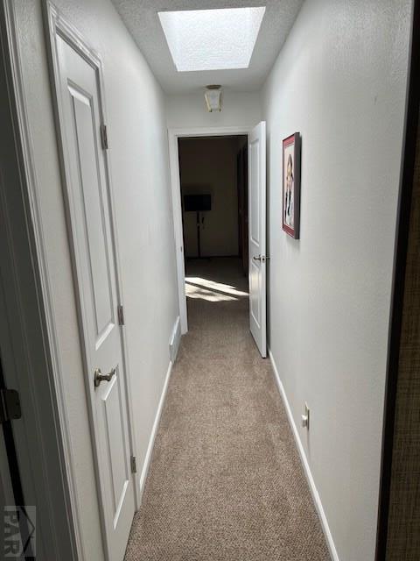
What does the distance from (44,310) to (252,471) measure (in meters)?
1.72

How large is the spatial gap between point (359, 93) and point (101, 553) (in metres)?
1.84

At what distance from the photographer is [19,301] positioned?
1008 mm

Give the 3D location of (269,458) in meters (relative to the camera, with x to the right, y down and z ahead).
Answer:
(0.36, 1.05, 2.37)

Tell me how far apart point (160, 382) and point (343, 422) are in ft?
5.56

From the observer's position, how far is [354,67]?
1274mm

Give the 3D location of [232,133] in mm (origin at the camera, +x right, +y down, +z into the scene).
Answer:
(221, -1454, 3941)

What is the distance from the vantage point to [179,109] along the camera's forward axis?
3863mm

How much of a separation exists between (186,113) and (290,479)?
10.7 ft

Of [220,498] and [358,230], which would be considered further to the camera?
[220,498]

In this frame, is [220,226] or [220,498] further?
[220,226]

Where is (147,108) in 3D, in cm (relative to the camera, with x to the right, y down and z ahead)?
(-44, -121, 280)

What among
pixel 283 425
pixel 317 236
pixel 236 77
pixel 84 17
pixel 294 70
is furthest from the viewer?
pixel 236 77

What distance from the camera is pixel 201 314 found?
4.98 metres

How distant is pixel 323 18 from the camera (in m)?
1.63

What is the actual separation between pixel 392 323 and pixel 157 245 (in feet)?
7.24

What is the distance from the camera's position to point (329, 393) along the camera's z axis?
1.70 metres

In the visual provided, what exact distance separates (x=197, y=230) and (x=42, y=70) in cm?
758

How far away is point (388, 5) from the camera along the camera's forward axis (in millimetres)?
1017

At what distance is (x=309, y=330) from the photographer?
2.08 meters

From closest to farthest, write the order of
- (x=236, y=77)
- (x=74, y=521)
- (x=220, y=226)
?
(x=74, y=521) → (x=236, y=77) → (x=220, y=226)

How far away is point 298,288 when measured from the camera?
2.30 m
